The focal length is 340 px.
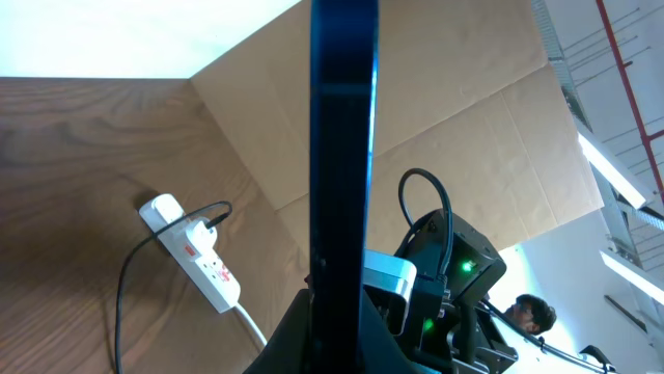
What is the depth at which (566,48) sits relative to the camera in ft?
10.395

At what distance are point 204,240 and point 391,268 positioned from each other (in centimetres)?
39.2

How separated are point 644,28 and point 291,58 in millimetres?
3879

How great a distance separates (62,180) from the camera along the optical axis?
40.0 cm

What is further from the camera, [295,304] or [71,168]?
[71,168]

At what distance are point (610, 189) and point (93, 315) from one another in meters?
4.458

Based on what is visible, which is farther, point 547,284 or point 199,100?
point 547,284

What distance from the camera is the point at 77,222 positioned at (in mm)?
390

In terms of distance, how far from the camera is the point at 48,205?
0.369m

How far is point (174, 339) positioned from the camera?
43.4 centimetres

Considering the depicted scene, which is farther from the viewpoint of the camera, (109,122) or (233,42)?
(233,42)

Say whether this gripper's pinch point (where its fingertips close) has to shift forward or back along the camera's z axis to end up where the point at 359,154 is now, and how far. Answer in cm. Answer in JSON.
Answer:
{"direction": "back", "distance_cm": 4.2}

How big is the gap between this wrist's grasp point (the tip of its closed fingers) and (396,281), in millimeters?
89

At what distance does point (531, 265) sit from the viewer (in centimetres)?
380.5

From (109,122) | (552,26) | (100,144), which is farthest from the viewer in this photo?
(552,26)

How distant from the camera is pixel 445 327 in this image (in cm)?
27.9

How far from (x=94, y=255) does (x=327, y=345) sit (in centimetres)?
43.2

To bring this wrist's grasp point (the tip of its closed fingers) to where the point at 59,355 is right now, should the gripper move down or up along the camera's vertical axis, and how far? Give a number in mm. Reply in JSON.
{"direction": "down", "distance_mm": 122}

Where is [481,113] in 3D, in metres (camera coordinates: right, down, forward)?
(0.366, -0.182, 0.833)

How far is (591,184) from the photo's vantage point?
0.852 metres

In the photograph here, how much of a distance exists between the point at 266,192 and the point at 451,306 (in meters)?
0.744

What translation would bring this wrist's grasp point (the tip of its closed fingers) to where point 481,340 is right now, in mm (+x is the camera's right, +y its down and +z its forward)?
(133, 103, 205)

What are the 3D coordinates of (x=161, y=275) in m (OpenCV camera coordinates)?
(-0.242, 0.123, 0.468)

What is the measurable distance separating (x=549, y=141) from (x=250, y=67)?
0.771 metres

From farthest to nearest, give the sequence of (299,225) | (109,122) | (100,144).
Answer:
(299,225)
(109,122)
(100,144)

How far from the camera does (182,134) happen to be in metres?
0.703

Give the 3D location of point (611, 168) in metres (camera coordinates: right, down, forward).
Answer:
(2.630, -0.175, 3.163)
